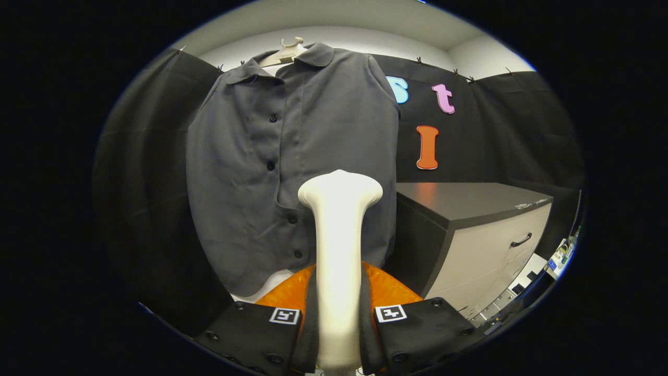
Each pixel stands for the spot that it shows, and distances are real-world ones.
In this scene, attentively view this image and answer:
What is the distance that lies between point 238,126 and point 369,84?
0.278 meters

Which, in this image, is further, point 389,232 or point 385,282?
point 389,232

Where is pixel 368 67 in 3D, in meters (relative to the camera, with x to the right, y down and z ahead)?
(0.066, -0.321, 0.270)

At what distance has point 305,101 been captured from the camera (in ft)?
0.891

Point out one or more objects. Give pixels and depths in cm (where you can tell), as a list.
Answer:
- white steamer (339,250): 12.0 cm
- grey shirt (292,162): 28.2 cm
- dark-topped cabinet (485,235)
- pale hanger (286,52)

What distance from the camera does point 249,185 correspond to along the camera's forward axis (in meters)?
0.284

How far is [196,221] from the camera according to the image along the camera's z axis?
267 mm

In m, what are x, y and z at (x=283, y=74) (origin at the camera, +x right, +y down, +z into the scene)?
(-0.116, -0.290, 0.260)

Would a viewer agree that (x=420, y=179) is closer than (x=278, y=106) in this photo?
No

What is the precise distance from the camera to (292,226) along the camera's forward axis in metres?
0.282

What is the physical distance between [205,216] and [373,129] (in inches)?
14.94

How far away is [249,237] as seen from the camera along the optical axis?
0.288 metres

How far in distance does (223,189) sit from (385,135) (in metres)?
0.322

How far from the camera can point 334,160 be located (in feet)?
0.934

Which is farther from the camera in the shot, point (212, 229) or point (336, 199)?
point (212, 229)

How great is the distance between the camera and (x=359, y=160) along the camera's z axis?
28.1cm

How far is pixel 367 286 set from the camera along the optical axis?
96mm

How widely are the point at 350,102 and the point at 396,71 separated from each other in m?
1.084
